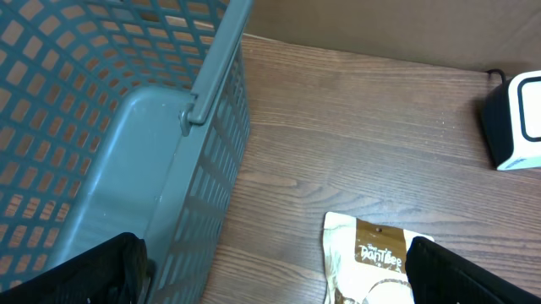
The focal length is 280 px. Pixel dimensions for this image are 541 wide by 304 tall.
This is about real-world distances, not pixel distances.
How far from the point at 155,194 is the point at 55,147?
0.142m

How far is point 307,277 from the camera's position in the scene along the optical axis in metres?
0.389

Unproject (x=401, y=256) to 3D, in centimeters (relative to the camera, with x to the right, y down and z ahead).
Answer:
(17.2, 13.8, 36.2)

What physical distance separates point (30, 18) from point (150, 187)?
0.817 feet

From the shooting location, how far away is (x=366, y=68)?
0.486 m

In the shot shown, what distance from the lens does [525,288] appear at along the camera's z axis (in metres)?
0.362

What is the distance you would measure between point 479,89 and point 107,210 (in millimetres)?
630

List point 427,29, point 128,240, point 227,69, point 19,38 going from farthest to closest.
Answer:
point 427,29 > point 19,38 > point 227,69 > point 128,240

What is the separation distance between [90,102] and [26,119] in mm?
97

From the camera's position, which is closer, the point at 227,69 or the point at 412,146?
the point at 227,69

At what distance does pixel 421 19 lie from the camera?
0.404 meters

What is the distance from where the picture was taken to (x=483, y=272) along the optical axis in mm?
68

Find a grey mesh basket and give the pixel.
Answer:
[128, 127]

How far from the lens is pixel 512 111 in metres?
0.358

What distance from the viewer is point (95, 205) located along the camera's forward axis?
0.416 m

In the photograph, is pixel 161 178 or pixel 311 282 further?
pixel 161 178

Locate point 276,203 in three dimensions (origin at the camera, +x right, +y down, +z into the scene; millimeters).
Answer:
(7, 79, 425)

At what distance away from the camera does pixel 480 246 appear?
0.382m
